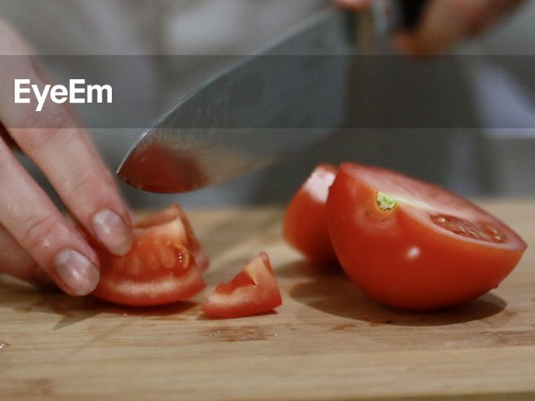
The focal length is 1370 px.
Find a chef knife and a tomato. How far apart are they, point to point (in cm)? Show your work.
Chef knife: at (275, 93), depth ≈ 55.3 cm
Tomato: at (416, 241), depth ≈ 44.8 cm
Offset across the image ≈ 6.0 cm
Depth offset = 55.3 − 44.8 = 10.5 cm
Total distance = √(offset across the image² + depth offset²) = √(6.0² + 10.5²) = 12.1 cm
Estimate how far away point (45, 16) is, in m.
0.670
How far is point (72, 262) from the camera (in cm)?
45.0
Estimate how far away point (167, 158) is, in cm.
49.1
